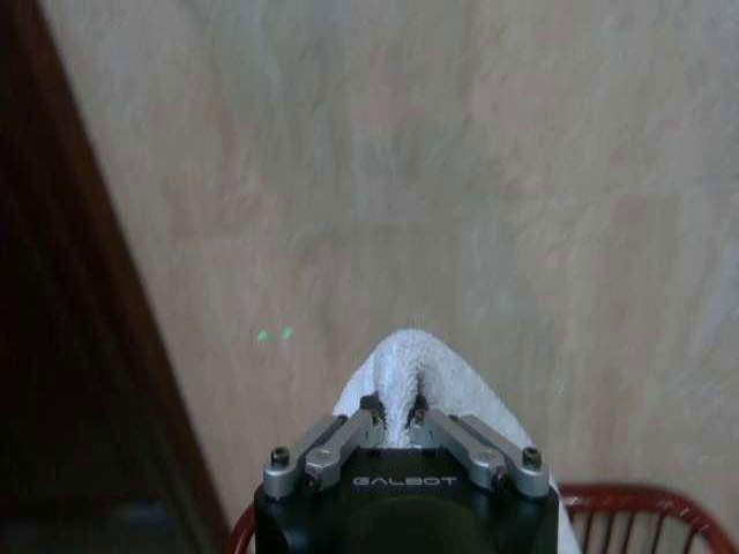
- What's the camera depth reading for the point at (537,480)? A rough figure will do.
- 125 millimetres
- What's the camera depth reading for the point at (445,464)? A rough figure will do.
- 141 millimetres
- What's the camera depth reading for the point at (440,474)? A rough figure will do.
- 136 millimetres
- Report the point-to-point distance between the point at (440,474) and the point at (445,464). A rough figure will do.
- 6 millimetres
